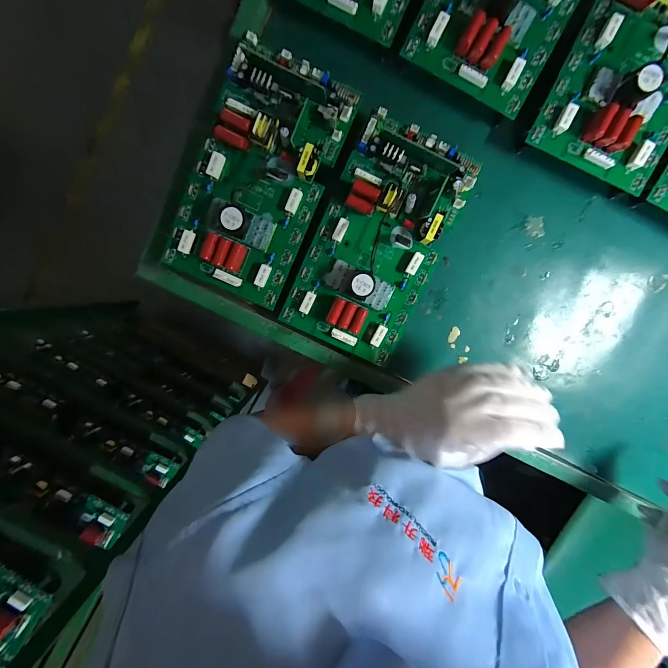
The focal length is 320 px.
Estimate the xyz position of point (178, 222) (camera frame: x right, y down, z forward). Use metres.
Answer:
(-0.157, -0.113, 0.320)

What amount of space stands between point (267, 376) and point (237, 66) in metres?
1.143

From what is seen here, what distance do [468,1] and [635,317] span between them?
0.366 meters

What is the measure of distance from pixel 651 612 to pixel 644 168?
413mm

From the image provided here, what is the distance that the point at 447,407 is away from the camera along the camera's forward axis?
0.259 metres

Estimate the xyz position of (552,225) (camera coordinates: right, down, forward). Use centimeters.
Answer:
(23.7, -11.8, 34.5)

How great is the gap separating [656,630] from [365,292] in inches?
15.80

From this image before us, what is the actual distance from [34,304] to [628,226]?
168.0 cm

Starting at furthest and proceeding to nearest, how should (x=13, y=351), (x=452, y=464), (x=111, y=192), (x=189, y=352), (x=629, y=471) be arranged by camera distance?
(x=111, y=192) > (x=189, y=352) > (x=13, y=351) > (x=629, y=471) > (x=452, y=464)

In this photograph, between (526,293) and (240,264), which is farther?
(526,293)

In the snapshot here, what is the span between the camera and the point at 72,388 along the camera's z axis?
704 mm

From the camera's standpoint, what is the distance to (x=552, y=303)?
357 mm

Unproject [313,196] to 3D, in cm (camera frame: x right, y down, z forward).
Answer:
(-2.1, -13.8, 31.8)

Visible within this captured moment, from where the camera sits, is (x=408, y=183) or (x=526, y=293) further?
(x=526, y=293)

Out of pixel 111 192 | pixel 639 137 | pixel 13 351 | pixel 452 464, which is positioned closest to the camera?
pixel 452 464

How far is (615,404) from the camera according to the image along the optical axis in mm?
377

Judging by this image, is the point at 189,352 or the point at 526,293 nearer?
the point at 526,293

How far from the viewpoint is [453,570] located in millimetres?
214

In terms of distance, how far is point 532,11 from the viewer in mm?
287

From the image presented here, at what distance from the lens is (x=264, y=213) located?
319mm

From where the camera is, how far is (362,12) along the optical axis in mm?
291

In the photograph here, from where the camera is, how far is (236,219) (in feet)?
0.962

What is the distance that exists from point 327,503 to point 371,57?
0.408 meters
